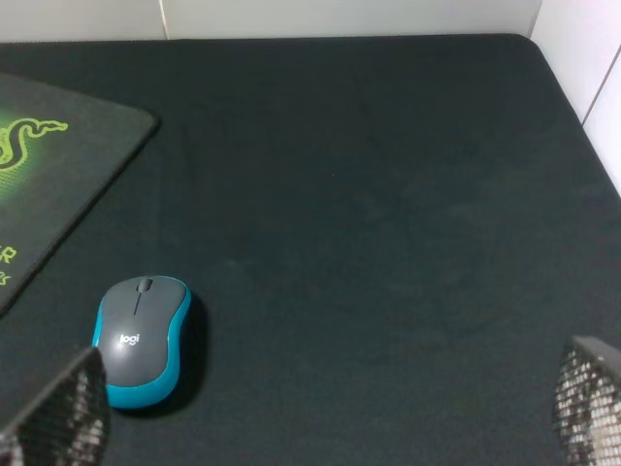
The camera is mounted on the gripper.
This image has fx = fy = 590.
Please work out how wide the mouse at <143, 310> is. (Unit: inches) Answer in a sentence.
The mouse at <143, 310> is roughly 2.1 inches across.
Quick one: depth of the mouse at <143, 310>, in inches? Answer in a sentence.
Measured from the camera, the mouse at <143, 310> is 14.9 inches away.
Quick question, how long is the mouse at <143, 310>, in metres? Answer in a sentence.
At full length, the mouse at <143, 310> measures close to 0.089 metres.
